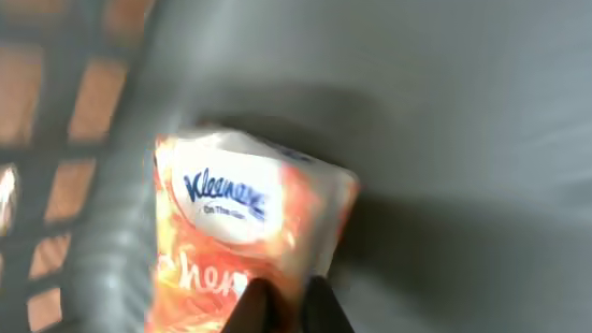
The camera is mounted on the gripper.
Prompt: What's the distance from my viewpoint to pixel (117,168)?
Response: 130 millimetres

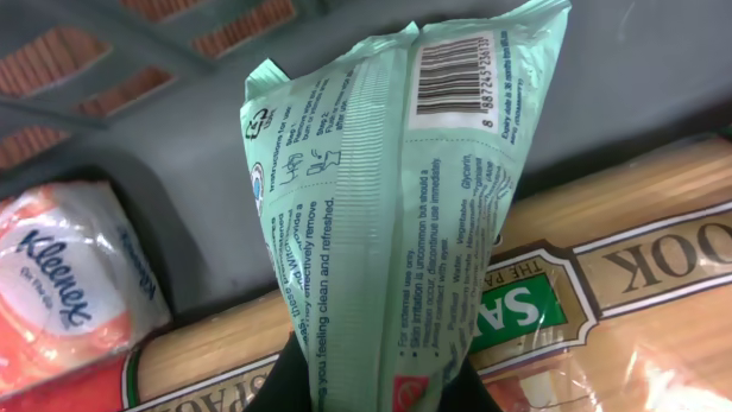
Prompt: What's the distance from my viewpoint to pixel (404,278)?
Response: 68 millimetres

